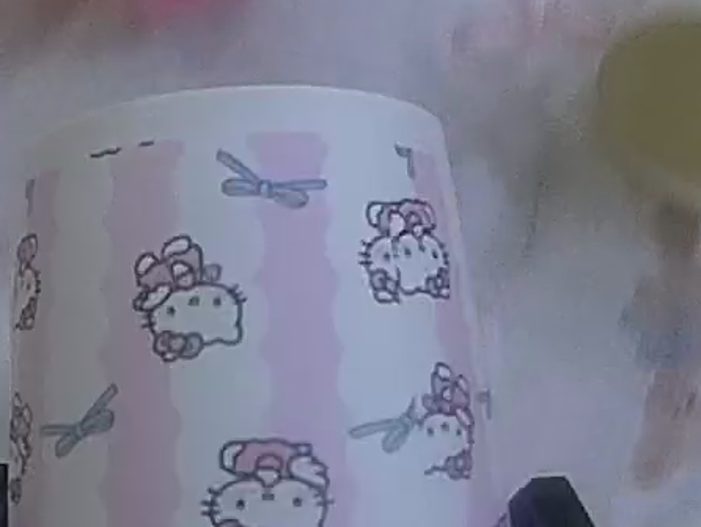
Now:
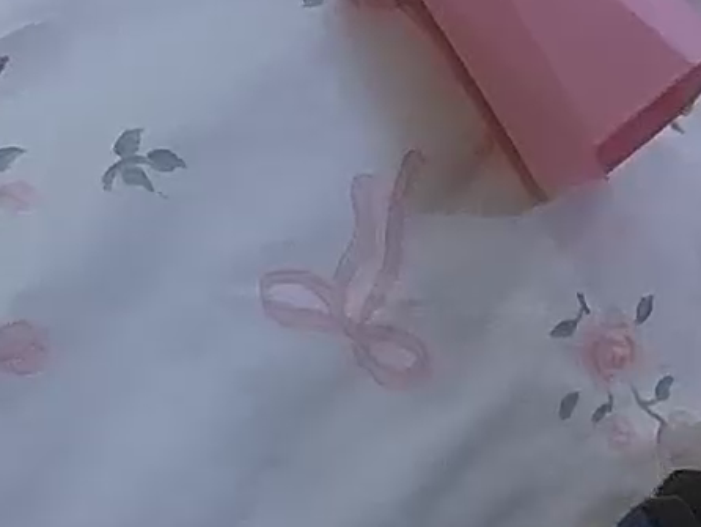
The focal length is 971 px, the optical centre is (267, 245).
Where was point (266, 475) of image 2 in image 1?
out of view
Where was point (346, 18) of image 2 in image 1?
out of view
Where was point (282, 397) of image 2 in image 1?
out of view
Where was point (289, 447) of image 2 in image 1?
out of view
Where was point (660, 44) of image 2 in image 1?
out of view
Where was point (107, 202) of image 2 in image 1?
out of view
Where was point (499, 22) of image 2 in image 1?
out of view
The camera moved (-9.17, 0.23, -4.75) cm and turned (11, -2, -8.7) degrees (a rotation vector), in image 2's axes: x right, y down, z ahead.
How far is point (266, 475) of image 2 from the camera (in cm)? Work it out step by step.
Same point in image 1: out of view, so can't triangulate
Depth by eye ≈ 22.3 cm
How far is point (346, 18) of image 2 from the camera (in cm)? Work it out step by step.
Same point in image 1: out of view, so can't triangulate
Depth by eye ≈ 27.4 cm
